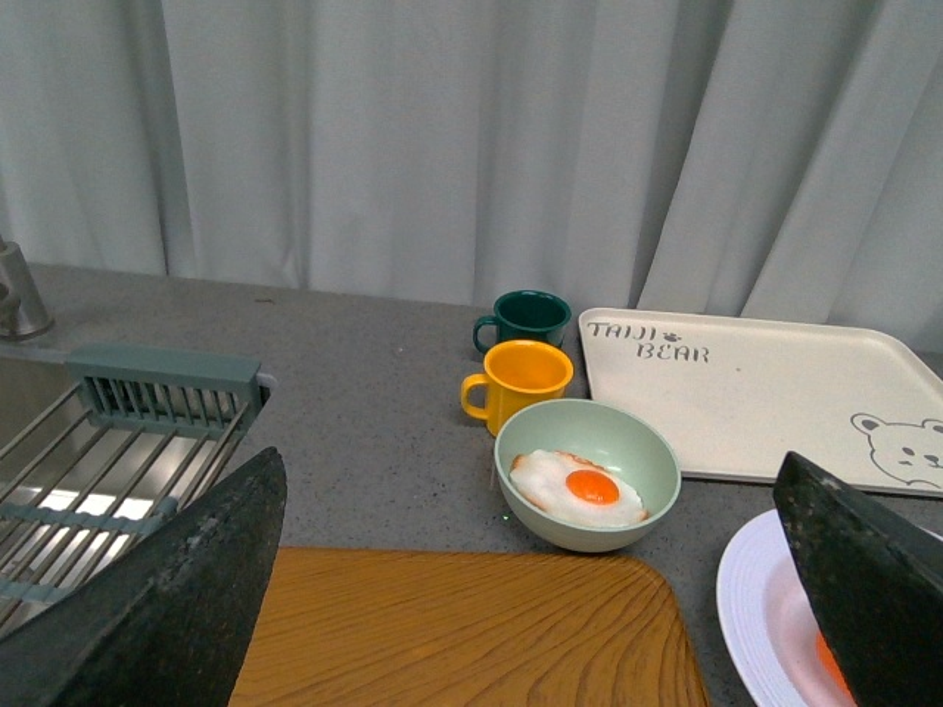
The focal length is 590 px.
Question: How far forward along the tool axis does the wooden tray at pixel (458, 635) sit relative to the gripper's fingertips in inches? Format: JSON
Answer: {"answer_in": 5.7}

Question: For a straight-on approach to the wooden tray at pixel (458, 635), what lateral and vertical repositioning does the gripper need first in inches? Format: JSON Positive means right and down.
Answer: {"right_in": -0.7, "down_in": 10.0}

